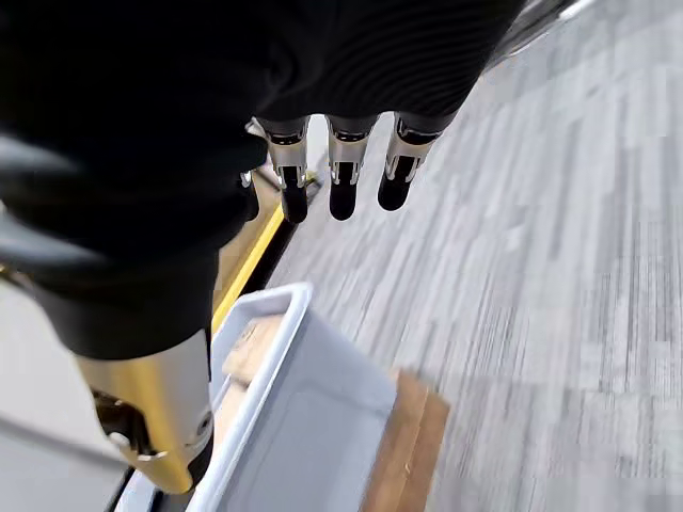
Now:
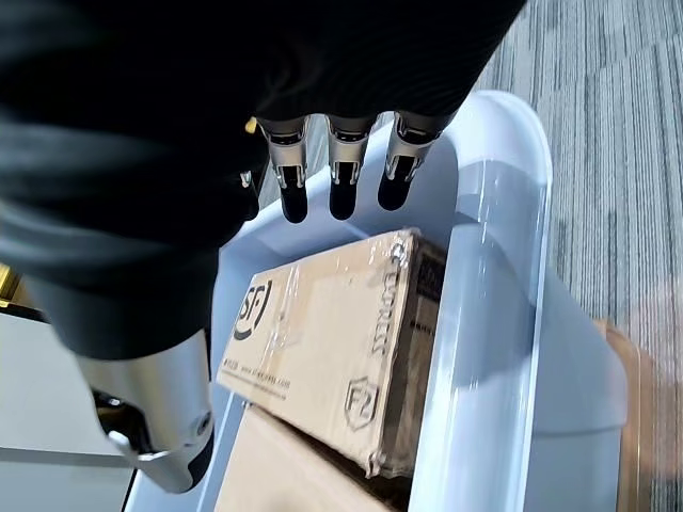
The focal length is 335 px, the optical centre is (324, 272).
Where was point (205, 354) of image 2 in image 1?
on the gripper
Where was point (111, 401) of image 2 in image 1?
on the gripper
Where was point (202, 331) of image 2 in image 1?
on the gripper
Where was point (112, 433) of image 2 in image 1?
on the gripper
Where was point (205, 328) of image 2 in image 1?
on the gripper
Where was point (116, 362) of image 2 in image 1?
on the gripper
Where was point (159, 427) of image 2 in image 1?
on the gripper
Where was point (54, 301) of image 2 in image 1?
on the gripper
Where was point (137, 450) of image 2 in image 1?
on the gripper
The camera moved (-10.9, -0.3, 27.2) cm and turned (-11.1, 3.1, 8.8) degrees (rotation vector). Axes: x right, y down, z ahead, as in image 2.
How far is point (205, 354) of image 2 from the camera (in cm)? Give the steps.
Match in image 1: it moves with the camera, so can't triangulate
Estimated depth ≈ 7.1 cm
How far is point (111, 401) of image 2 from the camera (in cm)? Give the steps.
Match in image 1: it moves with the camera, so can't triangulate
Estimated depth ≈ 6.5 cm
